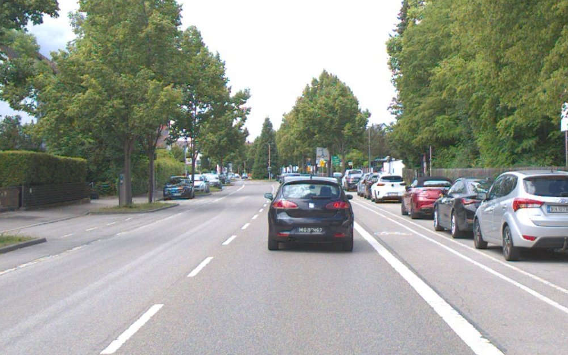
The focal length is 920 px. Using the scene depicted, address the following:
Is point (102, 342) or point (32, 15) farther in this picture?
point (32, 15)

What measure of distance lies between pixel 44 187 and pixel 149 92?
6574mm

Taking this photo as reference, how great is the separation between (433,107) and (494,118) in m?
18.2

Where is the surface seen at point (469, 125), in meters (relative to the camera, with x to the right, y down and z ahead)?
(9.48, -2.52, 46.53)

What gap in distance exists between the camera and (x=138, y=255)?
701 inches

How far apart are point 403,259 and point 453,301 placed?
17.4ft

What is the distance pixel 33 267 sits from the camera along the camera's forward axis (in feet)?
53.3

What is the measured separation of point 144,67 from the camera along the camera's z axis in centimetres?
4103

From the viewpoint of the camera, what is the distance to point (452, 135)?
53974mm

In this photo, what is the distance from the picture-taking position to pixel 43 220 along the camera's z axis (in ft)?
110

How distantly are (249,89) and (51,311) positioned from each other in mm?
60433

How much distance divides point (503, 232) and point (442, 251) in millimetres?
1625

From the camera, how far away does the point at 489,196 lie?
1872 centimetres

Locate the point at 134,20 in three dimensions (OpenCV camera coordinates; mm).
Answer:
(-6574, -6550, 40708)

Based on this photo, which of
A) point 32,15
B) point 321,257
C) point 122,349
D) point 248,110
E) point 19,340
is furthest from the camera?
point 248,110

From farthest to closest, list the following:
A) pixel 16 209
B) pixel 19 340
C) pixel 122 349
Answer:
pixel 16 209 > pixel 19 340 > pixel 122 349

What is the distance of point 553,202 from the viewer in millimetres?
16271

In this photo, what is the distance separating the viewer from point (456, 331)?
8.97 meters

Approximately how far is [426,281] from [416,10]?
6426 centimetres

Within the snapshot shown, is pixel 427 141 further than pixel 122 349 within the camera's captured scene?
Yes

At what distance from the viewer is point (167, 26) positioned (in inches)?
1535

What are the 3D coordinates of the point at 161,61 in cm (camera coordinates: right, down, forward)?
(-541, -491, 4094)
